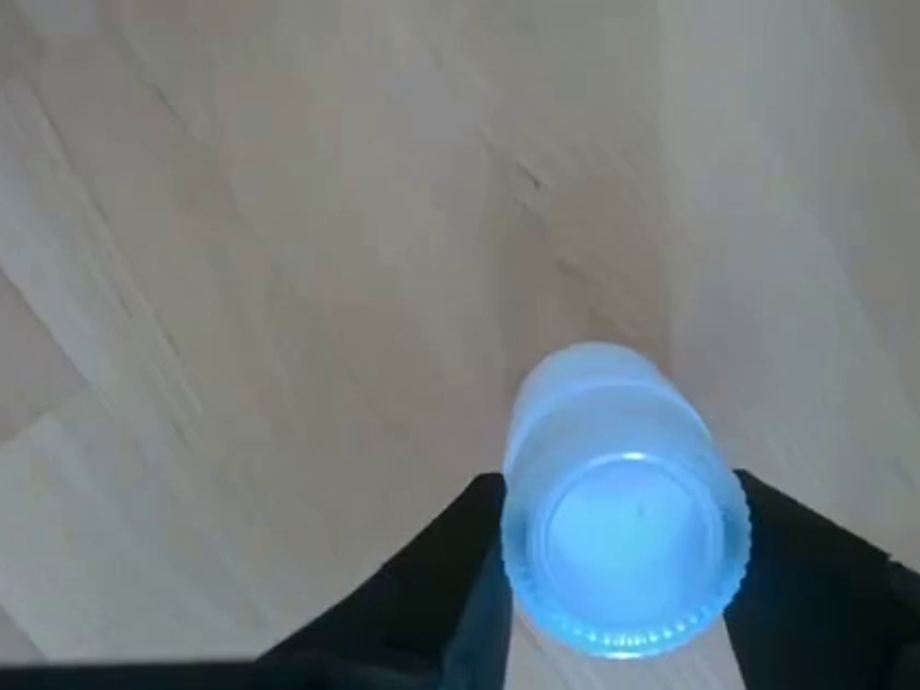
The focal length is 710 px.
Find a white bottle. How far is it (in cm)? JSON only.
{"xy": [627, 524], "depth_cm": 8.8}
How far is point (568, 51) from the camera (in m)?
0.134
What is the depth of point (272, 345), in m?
0.146
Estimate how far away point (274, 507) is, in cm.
15.3
